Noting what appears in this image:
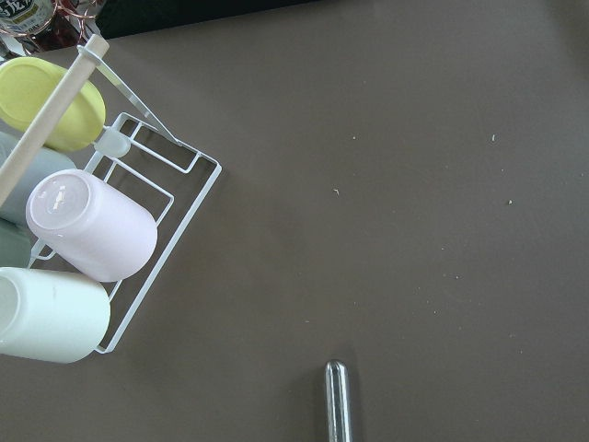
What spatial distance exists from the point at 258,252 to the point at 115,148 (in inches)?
7.35

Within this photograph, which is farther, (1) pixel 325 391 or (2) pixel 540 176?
(2) pixel 540 176

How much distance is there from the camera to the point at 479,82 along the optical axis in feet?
1.536

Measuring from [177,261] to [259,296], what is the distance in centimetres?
9.6

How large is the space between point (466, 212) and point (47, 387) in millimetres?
467

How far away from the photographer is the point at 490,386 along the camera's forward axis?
406 millimetres

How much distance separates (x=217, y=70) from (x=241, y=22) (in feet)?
0.219

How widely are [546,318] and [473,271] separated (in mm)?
80

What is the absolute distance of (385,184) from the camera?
454 millimetres

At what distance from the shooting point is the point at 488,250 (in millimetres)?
432

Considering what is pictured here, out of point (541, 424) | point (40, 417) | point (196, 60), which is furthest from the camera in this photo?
point (196, 60)

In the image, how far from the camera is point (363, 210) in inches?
17.72

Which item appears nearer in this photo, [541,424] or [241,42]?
[541,424]

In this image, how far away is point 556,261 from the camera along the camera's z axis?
16.70 inches

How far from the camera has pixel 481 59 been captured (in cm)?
47.4

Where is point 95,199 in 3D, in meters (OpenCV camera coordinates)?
(-0.142, -0.017, 0.305)

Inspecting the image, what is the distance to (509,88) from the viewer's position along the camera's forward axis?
464 millimetres

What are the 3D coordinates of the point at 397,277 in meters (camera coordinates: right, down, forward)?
(0.103, 0.055, 0.433)

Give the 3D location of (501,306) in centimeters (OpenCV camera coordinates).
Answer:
(20.2, 8.1, 42.0)

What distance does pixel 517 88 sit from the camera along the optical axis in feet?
1.520

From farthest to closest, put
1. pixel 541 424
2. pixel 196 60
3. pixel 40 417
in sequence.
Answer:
pixel 196 60
pixel 40 417
pixel 541 424

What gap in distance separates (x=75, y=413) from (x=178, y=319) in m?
0.138

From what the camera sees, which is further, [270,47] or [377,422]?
[270,47]
